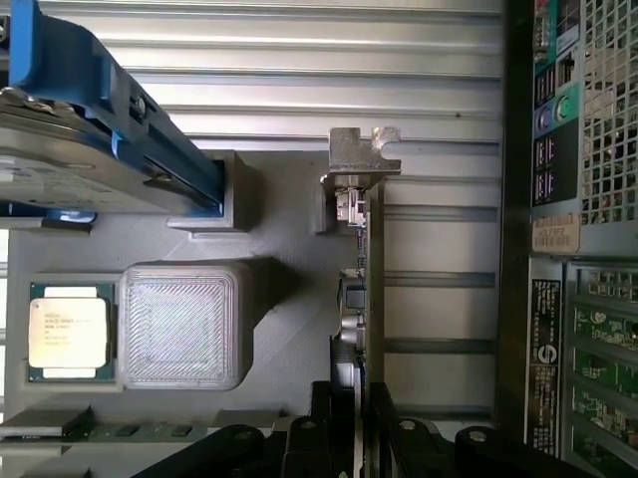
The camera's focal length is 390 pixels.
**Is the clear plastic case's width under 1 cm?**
no

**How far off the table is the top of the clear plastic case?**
approximately 14.2 cm

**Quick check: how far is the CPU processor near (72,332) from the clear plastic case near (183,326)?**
approximately 16.3 cm

